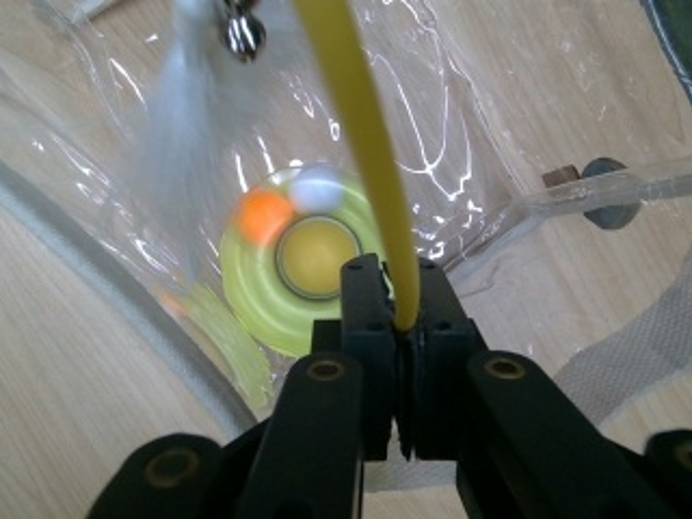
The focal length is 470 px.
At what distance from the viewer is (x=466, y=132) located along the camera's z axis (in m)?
0.296

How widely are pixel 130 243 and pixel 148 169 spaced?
4.3cm

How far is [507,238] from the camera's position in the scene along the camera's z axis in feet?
0.971

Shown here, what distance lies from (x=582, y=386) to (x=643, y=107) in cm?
26.7

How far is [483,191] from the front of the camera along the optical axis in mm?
299

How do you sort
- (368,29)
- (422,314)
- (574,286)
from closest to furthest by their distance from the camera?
1. (422,314)
2. (368,29)
3. (574,286)

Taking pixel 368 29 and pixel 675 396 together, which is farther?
pixel 675 396

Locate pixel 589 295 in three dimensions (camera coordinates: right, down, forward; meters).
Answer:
(0.164, 0.024, 0.314)

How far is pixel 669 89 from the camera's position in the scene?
31.8cm

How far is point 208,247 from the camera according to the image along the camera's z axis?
0.898 feet

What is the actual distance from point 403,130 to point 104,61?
0.176 meters

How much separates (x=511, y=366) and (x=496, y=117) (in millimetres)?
259

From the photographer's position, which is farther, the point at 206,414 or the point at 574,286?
the point at 574,286

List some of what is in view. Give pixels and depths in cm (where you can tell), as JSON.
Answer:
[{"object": "white feather", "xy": [174, 141], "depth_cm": 27.0}, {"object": "yellow-green disc toy", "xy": [264, 295]}, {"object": "white ball", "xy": [318, 193]}, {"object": "orange ball", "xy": [262, 213]}, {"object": "thin yellow wand", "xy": [362, 130]}, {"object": "small bell", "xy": [241, 33], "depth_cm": 27.2}]

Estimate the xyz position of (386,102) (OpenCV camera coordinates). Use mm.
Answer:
(25, -96, 288)

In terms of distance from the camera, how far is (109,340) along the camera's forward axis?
267 mm

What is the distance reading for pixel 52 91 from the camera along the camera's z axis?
0.854ft

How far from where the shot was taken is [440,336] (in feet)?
0.261
